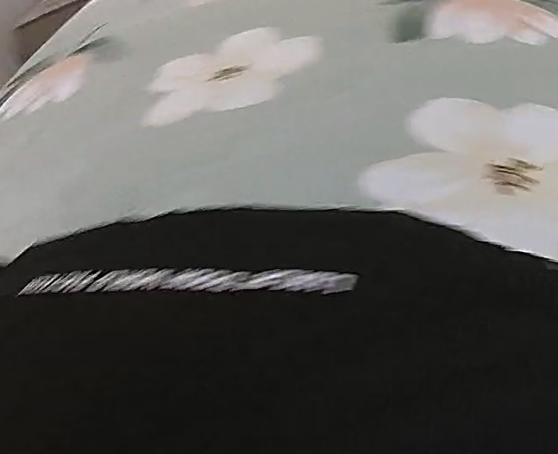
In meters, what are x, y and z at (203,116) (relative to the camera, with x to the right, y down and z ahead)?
(-0.081, -0.117, 0.552)

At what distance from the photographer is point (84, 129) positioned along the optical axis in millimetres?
609

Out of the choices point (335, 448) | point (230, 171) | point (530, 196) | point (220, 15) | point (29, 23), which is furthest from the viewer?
point (29, 23)

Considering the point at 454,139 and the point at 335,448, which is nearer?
the point at 335,448

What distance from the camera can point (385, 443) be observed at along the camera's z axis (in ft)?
0.723

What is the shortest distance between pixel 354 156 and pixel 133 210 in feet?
0.646

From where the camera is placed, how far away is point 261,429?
23.9 centimetres

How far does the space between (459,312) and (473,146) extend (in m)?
0.209

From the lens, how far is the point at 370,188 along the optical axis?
41.7 centimetres

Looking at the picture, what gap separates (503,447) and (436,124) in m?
0.316

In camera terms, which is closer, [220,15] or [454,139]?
[454,139]

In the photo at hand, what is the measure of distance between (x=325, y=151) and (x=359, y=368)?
0.250 metres

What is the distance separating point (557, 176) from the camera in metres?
0.386

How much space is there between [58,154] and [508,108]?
47.9 centimetres

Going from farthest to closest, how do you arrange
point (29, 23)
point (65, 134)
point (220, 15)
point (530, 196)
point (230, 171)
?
point (29, 23), point (220, 15), point (65, 134), point (230, 171), point (530, 196)

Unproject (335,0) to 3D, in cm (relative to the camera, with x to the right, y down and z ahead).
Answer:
(6.4, -32.2, 70.7)

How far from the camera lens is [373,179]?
1.391 ft

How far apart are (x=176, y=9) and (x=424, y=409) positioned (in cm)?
78.8

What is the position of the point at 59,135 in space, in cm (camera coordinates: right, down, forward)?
(-26.9, -12.3, 62.0)

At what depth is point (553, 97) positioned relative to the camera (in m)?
0.459

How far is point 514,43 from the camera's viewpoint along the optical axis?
542mm

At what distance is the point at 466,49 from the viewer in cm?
54.6
